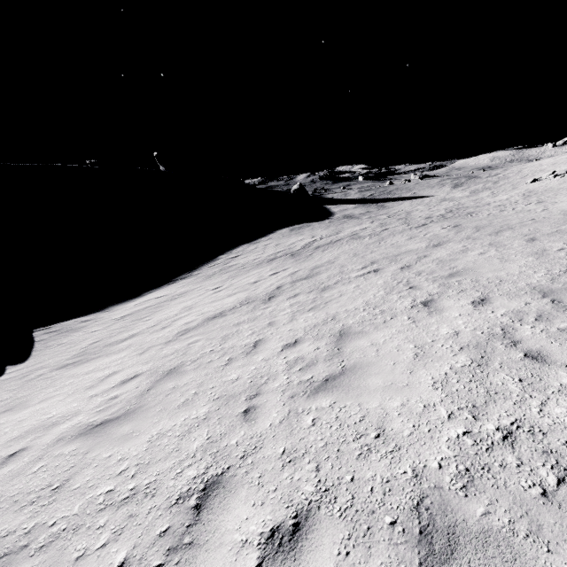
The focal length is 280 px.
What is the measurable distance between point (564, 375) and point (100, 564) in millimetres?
5380

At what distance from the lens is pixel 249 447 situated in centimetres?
364

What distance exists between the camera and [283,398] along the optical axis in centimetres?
453

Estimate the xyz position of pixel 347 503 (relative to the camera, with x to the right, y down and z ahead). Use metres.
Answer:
(0.59, 2.01, 2.59)

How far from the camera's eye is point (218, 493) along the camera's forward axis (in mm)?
3070

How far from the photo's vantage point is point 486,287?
6723 millimetres

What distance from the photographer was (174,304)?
14.9 m

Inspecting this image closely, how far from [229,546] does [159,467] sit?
159 centimetres

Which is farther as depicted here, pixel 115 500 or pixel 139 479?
pixel 139 479

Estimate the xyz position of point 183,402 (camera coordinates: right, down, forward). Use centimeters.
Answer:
(-181, 216, 515)

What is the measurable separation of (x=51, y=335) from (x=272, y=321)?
11.9 m

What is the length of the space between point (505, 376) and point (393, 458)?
2012 millimetres

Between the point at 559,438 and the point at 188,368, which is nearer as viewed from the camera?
the point at 559,438

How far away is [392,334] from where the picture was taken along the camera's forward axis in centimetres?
568

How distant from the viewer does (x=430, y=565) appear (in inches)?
78.9

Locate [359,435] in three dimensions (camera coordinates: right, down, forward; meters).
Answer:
(0.89, 1.80, 3.35)

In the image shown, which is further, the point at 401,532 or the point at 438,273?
the point at 438,273

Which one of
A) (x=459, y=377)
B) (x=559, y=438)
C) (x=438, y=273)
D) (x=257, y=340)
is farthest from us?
(x=438, y=273)

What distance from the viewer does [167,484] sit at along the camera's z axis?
334 cm

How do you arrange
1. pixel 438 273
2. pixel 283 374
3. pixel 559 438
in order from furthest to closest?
pixel 438 273 → pixel 283 374 → pixel 559 438

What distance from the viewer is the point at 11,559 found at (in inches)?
111

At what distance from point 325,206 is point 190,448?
5318 centimetres

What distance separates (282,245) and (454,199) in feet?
74.2
